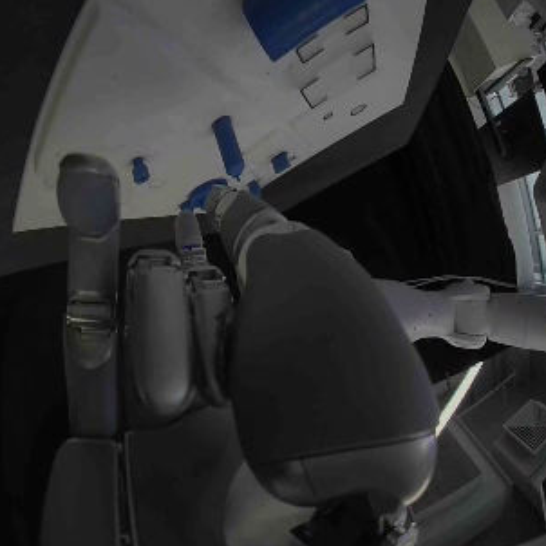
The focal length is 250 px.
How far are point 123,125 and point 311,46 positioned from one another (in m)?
0.131

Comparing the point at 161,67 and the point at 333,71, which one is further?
the point at 333,71

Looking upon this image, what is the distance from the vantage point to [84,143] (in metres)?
0.113

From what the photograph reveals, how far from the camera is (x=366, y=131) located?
0.400 meters

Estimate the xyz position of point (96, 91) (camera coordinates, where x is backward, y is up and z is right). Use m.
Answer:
(-0.089, 0.073, -0.088)

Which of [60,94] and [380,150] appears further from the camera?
[380,150]

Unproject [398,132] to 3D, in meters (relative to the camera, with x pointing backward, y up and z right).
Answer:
(-0.512, 0.265, 0.308)

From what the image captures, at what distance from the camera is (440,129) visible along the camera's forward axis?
1.152 m

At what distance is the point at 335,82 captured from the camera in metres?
0.177

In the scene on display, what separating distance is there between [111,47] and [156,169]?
0.119 meters

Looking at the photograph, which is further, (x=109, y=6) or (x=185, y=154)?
(x=185, y=154)

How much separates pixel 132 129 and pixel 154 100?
24mm

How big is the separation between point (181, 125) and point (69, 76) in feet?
0.290

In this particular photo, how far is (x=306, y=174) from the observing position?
1.646ft

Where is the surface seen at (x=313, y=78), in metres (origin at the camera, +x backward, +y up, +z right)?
(-0.163, 0.118, 0.033)

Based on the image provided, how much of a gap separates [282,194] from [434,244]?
1309 mm

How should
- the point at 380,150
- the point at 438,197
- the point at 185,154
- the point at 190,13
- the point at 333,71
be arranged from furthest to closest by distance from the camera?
the point at 438,197
the point at 380,150
the point at 185,154
the point at 333,71
the point at 190,13

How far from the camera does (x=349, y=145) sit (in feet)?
1.435

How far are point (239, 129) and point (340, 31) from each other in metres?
0.107

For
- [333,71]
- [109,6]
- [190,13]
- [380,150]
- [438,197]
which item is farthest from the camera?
[438,197]

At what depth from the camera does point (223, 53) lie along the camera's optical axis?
4.94 inches

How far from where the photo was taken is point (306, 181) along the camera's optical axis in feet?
1.874

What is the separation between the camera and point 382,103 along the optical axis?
0.301m
